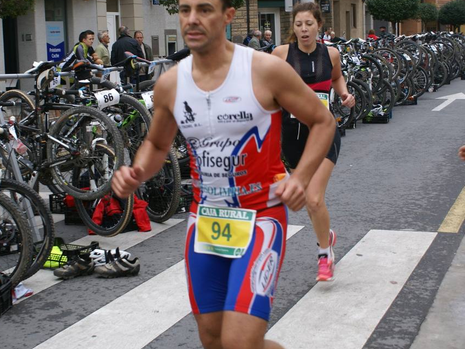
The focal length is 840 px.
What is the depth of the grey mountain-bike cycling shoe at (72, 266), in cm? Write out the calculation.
Edge pixels: (54, 276), (92, 260)
Actual size across the line of sight ≈ 29.8 cm
Size in pixels = sqrt((92 - 54)^2 + (276 - 260)^2) = 41 px
Distance from the camera = focal length * actual size / size in pixels = 840 * 29.8 / 41 = 610.5 cm
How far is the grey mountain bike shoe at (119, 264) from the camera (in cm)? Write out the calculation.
Edge pixels: (94, 267), (140, 264)
Actual size across the line of sight ≈ 33.4 cm
Size in pixels = sqrt((140 - 94)^2 + (267 - 264)^2) = 46 px
Distance from the camera = focal length * actual size / size in pixels = 840 * 33.4 / 46 = 609.9 cm
